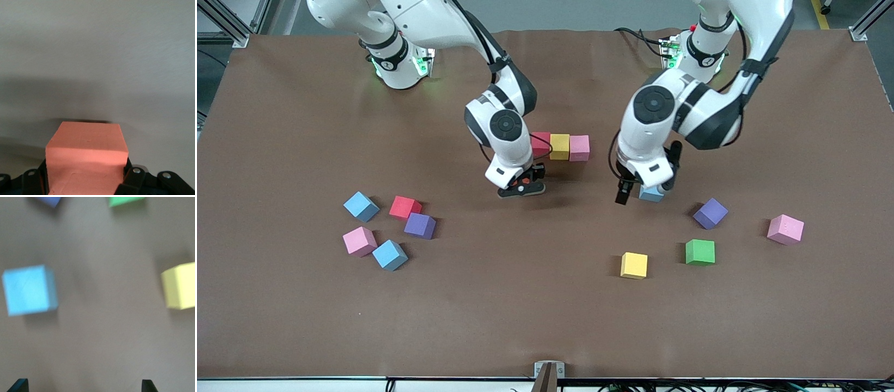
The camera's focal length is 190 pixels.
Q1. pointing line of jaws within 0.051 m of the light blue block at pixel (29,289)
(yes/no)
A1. no

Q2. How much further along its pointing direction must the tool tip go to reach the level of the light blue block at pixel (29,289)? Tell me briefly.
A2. I'd say 0.12 m.

